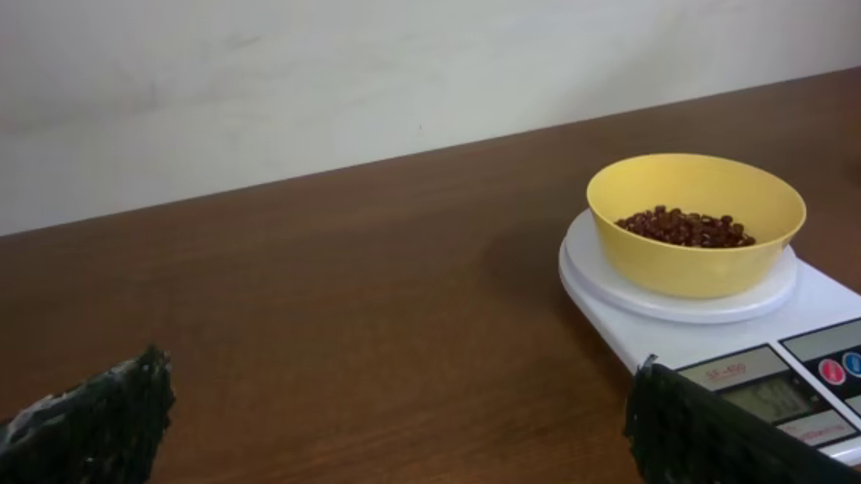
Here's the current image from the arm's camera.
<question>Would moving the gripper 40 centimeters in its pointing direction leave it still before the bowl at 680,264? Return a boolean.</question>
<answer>false</answer>
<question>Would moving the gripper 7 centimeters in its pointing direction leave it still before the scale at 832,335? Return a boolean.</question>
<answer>true</answer>
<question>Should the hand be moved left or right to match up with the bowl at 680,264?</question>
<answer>right</answer>
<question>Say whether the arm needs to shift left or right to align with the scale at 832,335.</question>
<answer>right</answer>
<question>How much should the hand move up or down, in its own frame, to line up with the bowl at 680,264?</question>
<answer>down: 7.4 centimeters</answer>
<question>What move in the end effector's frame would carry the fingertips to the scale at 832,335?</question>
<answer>right: 24.2 centimeters; down: 11.3 centimeters; forward: 14.8 centimeters</answer>
